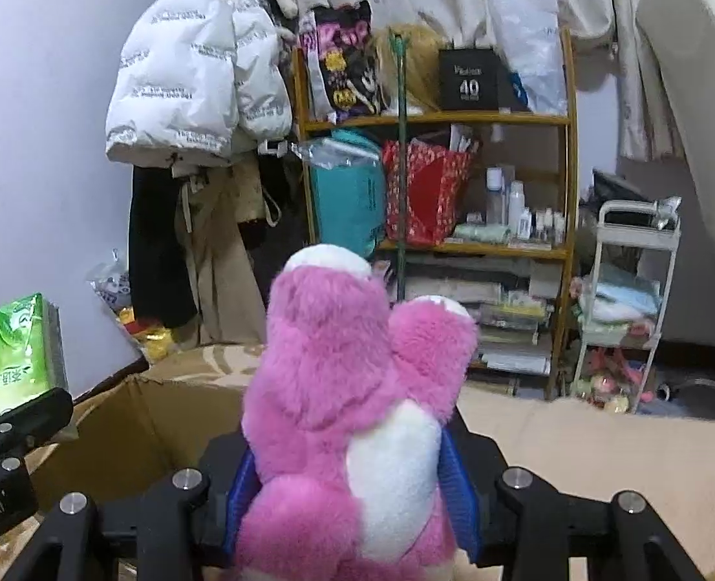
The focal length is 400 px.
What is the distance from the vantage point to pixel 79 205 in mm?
953

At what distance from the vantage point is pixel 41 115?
2.586 ft

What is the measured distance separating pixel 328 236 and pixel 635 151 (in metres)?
0.88

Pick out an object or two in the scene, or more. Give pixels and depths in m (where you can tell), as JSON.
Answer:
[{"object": "box", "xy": [173, 421], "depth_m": 0.281}, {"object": "beige patterned blanket", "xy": [677, 485]}]

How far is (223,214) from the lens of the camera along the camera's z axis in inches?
40.85

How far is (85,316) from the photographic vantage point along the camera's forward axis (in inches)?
39.95

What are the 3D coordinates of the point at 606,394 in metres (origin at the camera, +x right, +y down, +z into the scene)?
(0.635, 0.260, 0.848)

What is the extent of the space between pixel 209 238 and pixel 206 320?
0.24 m

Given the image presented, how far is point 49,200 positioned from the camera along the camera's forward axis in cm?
86.6

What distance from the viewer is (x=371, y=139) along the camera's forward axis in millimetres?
961

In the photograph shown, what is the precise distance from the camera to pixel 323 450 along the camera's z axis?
0.09 meters

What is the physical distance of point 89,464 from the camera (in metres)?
0.22

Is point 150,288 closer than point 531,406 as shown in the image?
No

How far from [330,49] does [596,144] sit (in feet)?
2.59

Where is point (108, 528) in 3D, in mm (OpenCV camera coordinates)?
(-52, 50, 61)

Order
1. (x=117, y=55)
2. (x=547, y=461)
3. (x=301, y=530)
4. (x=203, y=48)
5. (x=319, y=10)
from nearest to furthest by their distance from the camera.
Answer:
1. (x=301, y=530)
2. (x=547, y=461)
3. (x=203, y=48)
4. (x=319, y=10)
5. (x=117, y=55)

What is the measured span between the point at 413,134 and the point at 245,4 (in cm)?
55.7

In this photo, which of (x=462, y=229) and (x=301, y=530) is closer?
(x=301, y=530)
